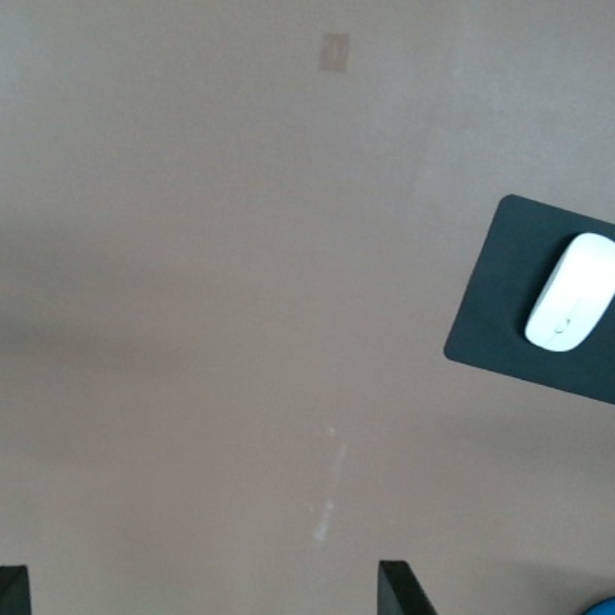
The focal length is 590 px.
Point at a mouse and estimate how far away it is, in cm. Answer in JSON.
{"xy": [577, 293], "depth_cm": 52.6}
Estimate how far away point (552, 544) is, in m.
0.634
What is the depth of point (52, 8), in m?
0.487
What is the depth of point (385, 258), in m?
0.545
